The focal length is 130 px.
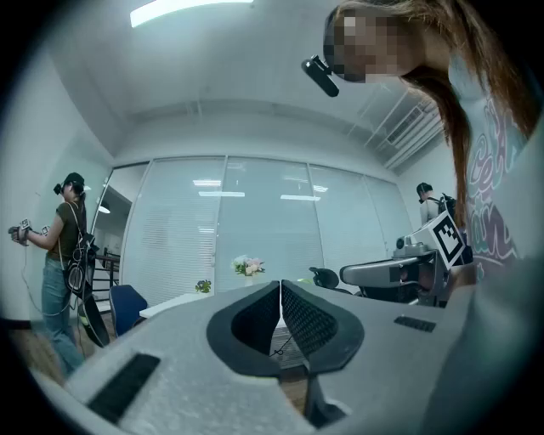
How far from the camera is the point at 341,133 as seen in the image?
221.6cm

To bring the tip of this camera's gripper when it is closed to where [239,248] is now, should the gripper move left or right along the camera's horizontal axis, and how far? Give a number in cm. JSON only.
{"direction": "left", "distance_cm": 35.7}

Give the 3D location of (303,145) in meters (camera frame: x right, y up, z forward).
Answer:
(0.409, 1.135, 1.804)

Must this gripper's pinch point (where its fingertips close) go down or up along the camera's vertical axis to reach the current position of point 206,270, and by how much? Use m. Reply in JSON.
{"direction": "down", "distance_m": 0.416}

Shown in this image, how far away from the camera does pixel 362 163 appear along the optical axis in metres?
2.009

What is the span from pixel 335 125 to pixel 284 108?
3.555 ft

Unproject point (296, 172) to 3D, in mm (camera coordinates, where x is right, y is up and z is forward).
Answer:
(256, 600, 1600)

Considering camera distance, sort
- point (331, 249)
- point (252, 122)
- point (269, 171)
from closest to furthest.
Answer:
point (331, 249) < point (269, 171) < point (252, 122)

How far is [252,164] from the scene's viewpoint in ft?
4.981

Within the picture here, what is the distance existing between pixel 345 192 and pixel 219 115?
94.60 inches

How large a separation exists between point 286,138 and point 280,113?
28.47 inches

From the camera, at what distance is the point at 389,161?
80.51 inches

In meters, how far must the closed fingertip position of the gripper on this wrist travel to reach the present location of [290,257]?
1.163

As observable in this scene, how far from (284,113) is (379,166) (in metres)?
2.186

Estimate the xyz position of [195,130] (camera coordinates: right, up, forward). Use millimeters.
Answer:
(-1223, 1348, 1531)

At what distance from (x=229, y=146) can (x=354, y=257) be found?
2125 mm

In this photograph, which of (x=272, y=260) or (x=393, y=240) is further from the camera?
(x=393, y=240)

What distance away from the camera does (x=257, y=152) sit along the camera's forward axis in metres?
1.581

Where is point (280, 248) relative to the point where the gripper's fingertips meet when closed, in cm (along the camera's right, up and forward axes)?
(3.5, -23.7, 112.4)

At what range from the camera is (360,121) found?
180.7 centimetres

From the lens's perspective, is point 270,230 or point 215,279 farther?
point 270,230

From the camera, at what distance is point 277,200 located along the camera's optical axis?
1406 millimetres

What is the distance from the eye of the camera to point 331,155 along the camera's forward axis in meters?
1.869

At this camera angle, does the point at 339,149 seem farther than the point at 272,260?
Yes

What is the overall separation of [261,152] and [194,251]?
142.9cm

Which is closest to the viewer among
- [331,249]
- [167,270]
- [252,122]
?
[167,270]

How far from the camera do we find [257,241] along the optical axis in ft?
3.992
